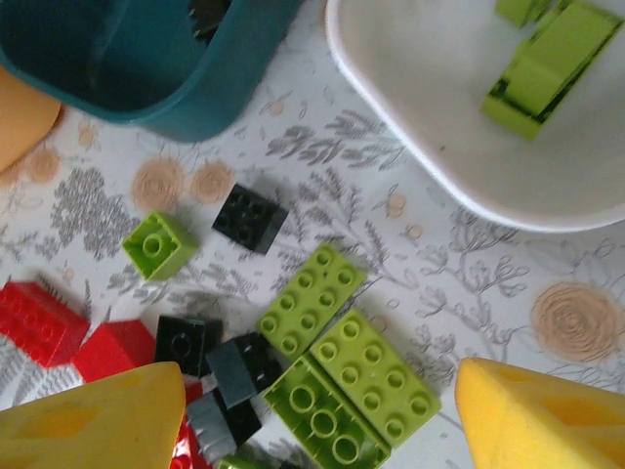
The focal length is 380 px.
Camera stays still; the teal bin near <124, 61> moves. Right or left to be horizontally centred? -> right
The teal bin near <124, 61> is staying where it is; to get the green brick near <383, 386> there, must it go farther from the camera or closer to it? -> farther
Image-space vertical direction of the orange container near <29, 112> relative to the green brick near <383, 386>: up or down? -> up
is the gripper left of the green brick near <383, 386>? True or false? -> true
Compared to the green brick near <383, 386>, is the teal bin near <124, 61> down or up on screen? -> up
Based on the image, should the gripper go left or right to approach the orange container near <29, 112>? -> left
